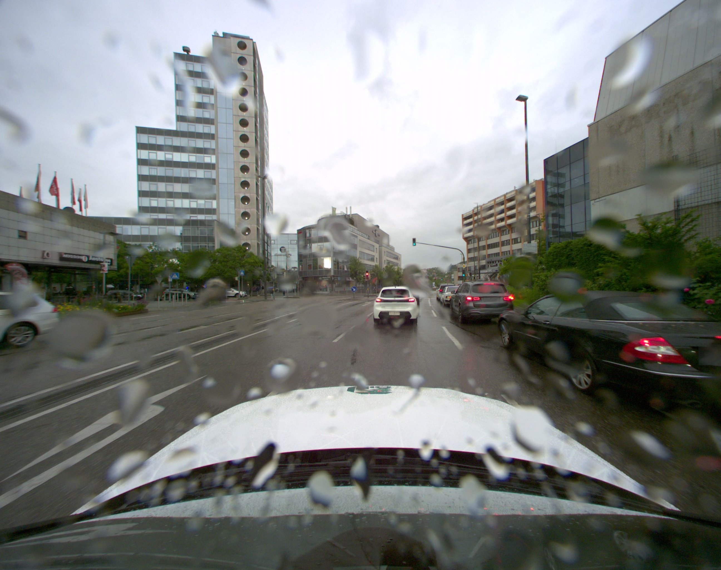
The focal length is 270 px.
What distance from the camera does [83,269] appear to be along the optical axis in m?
25.3

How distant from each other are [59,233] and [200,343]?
26436 mm

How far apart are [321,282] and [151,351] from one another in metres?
66.7

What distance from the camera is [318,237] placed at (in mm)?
65055

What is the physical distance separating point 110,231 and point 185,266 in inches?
990

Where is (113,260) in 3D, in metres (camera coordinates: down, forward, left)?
(-2.29, 28.03, 26.16)

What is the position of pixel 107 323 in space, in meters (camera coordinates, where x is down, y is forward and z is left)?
(1.63, 11.19, 10.72)

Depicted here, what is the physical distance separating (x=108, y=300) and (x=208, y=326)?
269 inches

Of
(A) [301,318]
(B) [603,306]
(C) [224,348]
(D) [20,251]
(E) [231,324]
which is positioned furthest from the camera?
(D) [20,251]

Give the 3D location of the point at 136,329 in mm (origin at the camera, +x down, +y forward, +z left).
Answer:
(1580, 9309, 7906)

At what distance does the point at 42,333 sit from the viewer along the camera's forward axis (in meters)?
7.33

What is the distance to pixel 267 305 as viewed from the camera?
20594mm

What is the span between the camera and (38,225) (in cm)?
2041

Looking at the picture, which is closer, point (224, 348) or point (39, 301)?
point (224, 348)

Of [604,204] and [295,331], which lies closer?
[295,331]

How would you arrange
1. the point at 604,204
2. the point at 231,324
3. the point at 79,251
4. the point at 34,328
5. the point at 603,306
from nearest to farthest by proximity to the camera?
the point at 603,306 < the point at 34,328 < the point at 231,324 < the point at 604,204 < the point at 79,251

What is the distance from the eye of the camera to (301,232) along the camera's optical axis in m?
67.8

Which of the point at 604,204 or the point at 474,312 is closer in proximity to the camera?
the point at 474,312

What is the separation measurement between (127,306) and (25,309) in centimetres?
813

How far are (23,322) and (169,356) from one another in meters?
4.85

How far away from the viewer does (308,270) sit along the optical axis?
6637 cm

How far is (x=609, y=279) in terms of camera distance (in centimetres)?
873

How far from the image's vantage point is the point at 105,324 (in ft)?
35.2
